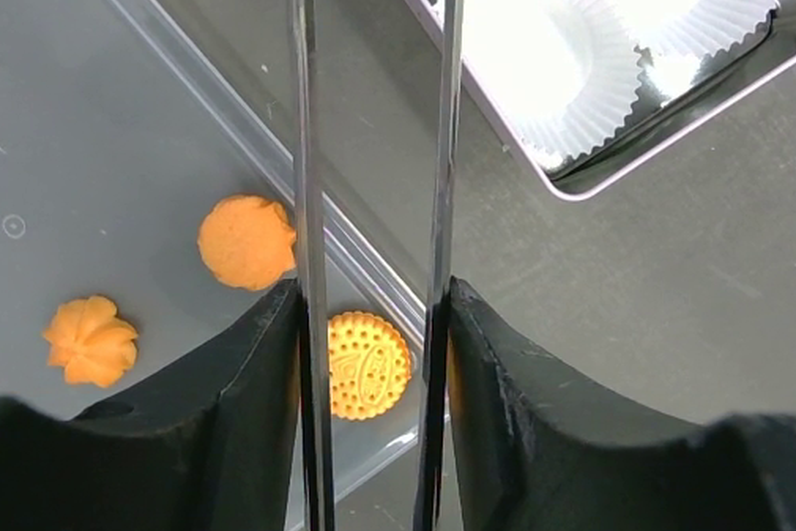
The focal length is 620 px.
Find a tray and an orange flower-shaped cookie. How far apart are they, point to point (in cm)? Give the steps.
Tray: at (51, 139), depth ≈ 27.0 cm
Orange flower-shaped cookie: at (93, 344), depth ≈ 27.2 cm
Gap in the image plane ≈ 9.3 cm
Depth gap = 27.2 − 27.0 = 0.2 cm
Total distance = √(gap in the image plane² + depth gap²) = √(9.3² + 0.2²) = 9.3 cm
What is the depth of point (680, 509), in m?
0.039
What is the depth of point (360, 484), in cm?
29.3
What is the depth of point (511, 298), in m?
0.270
